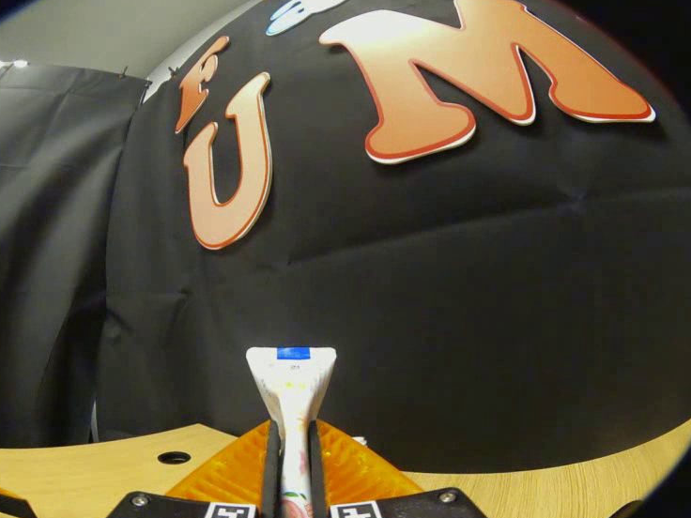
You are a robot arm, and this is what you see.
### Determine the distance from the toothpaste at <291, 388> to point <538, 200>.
Approximately 26.9 cm

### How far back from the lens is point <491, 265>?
Approximately 26.1 cm

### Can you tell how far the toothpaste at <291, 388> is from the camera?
Approximately 13.6 cm

